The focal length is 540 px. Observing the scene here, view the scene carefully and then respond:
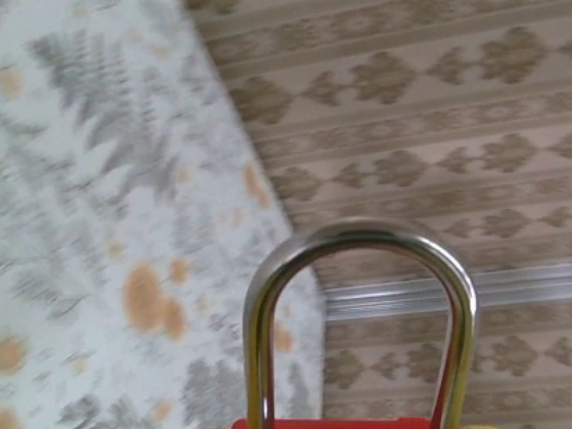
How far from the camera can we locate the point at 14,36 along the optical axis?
0.297m

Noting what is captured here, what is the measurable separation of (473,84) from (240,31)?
9.89 inches

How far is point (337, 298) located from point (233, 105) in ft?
1.383

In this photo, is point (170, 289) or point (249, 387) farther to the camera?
point (170, 289)

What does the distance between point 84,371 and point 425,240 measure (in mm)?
278

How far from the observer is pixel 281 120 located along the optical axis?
25.32 inches

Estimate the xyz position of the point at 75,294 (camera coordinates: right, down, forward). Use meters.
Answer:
(-0.115, 0.045, 0.308)

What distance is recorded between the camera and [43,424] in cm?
26.8

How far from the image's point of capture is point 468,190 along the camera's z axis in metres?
0.713

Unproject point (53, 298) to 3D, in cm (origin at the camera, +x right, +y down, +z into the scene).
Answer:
(-12.0, 4.4, 29.1)

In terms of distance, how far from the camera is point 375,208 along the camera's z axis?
0.755m

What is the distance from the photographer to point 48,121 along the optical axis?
12.19 inches

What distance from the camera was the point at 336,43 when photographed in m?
0.559

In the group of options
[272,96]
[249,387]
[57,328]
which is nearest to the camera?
[249,387]

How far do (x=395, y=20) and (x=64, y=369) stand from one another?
1.400 ft

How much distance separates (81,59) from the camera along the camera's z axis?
34.9cm

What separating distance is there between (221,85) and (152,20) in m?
0.138

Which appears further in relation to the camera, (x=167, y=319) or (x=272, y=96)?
(x=272, y=96)

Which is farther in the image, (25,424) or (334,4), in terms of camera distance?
(334,4)

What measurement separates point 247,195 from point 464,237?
369 mm

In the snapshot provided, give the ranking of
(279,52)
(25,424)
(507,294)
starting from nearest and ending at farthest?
(25,424) < (279,52) < (507,294)

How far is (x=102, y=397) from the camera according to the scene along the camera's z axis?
0.313m

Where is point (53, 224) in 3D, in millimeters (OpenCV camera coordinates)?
(-122, 6, 300)
